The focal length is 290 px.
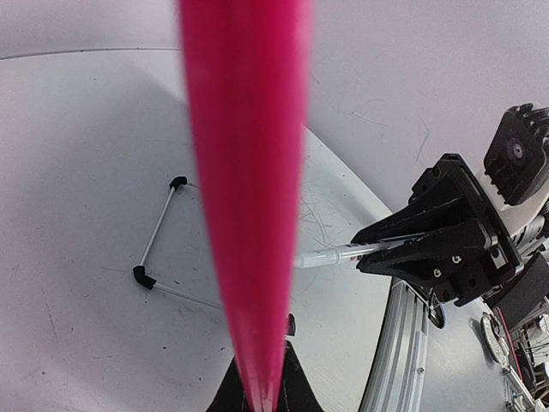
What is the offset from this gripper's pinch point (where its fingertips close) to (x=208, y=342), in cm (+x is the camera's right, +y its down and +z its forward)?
(-5.6, 8.1, 15.3)

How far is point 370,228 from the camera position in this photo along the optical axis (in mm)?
158

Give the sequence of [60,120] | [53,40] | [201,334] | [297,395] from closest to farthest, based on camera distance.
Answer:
[297,395] < [201,334] < [60,120] < [53,40]

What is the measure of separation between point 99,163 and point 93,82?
0.605 ft

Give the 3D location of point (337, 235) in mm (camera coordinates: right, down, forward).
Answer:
(121, 60, 491)

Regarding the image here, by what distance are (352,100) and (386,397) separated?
0.66 metres

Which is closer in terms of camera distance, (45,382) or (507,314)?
(45,382)

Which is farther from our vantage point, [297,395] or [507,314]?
[507,314]

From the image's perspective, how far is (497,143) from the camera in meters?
0.12

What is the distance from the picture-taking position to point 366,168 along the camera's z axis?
756 millimetres

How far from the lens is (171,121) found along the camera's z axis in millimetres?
438

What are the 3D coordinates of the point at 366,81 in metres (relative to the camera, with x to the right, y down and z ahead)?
(0.253, -0.301, 0.673)

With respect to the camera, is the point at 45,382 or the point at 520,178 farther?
the point at 45,382

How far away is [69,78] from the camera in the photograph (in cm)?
36.1

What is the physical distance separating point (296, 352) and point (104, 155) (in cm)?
32.1

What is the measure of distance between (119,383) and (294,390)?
19.5 centimetres

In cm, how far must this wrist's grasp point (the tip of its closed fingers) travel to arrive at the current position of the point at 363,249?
8.2

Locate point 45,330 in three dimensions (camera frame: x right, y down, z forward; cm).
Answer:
(-17.4, 10.2, 16.8)

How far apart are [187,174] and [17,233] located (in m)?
0.23

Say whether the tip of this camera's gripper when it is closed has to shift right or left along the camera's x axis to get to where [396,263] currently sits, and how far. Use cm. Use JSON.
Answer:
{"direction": "right", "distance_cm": 7.3}

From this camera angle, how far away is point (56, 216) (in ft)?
0.77

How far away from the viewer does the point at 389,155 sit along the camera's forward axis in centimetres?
71.4

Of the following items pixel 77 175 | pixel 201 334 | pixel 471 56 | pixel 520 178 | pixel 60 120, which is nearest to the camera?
pixel 520 178

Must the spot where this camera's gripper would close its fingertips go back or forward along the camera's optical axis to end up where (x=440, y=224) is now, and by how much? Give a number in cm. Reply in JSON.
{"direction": "forward", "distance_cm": 7.2}

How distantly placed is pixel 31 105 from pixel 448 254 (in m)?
0.47

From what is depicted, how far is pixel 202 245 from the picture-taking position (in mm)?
320

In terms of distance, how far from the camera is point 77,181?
27.2 centimetres
